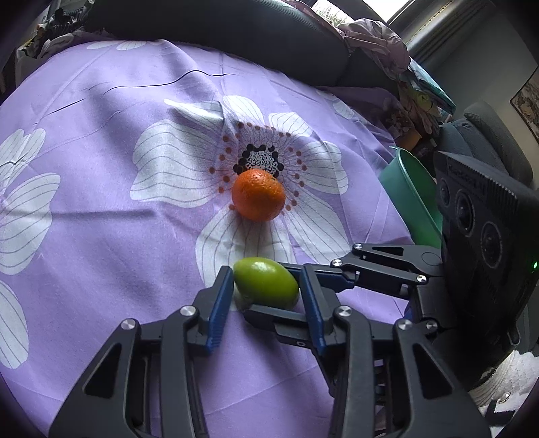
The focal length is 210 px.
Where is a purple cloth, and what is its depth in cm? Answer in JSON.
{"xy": [122, 158], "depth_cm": 11.9}
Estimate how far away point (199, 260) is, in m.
0.117
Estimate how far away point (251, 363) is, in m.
0.100
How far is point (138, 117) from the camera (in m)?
0.131
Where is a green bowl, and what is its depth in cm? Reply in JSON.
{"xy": [410, 187], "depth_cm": 22.2}
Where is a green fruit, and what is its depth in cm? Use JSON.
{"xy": [262, 282], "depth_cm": 11.1}
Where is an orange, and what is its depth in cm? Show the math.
Position in the image: (259, 198)
Opposite edges: (234, 182), (281, 209)
Size in the image = sqrt((281 - 234)^2 + (209 - 182)^2) = 54 px
Real size ≈ 4.0 cm
Distance from the camera = focal length * real size / size in the image = 210 * 4.0 / 54 = 15.6 cm
